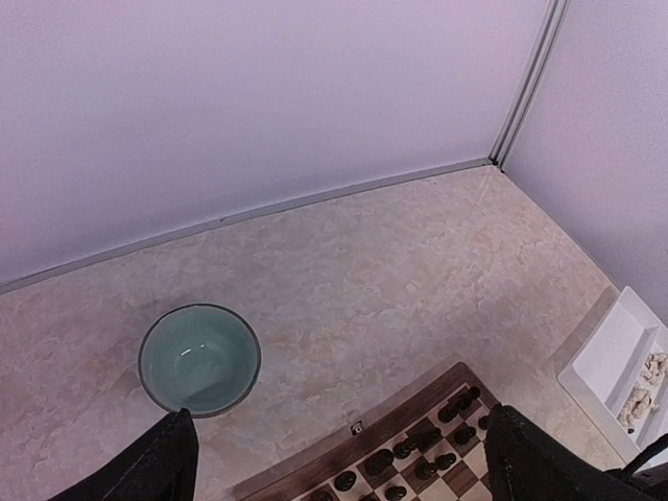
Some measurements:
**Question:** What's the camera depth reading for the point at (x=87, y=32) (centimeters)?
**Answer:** Approx. 27.9 cm

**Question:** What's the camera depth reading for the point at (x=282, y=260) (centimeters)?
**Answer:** Approx. 49.7 cm

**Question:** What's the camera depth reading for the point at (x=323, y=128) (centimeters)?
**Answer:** Approx. 54.0 cm

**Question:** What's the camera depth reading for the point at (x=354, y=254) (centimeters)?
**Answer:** Approx. 52.3 cm

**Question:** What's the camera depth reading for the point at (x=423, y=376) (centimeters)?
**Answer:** Approx. 39.7 cm

